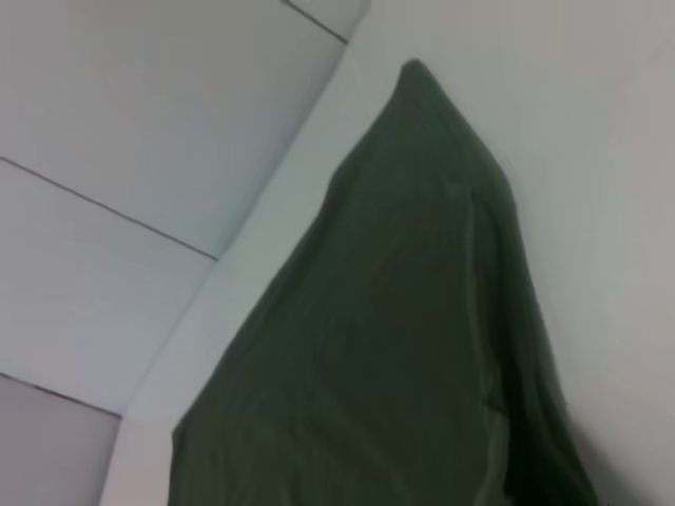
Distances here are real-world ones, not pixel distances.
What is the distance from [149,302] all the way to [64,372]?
9.20 inches

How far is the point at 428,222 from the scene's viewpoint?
0.444 m

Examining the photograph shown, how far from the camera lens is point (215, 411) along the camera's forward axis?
702 millimetres

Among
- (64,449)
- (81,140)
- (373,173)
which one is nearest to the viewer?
(373,173)

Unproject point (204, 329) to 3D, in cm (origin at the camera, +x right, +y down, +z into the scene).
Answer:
(-20.4, 10.9, 93.2)

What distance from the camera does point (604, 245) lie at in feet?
0.942

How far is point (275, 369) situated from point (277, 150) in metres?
0.439

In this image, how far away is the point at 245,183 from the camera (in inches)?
38.19

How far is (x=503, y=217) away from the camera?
0.364 meters

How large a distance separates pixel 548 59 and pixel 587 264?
0.165m

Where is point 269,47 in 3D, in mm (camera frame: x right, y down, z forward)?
(-100, -277, 860)

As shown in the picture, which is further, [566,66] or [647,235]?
[566,66]

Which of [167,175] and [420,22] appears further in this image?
[167,175]

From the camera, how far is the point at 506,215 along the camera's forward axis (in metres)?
0.362

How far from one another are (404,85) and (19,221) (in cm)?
68.0

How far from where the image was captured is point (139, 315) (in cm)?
110.1

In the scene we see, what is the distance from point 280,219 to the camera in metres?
0.815

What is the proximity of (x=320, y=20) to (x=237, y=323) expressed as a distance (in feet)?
1.351

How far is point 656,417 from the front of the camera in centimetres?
22.8

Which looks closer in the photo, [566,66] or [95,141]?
[566,66]

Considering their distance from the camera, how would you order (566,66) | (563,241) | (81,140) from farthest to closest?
(81,140), (566,66), (563,241)

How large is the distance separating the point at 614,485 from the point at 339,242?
381mm

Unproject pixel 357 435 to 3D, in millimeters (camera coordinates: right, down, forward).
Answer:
(8, 116, 409)
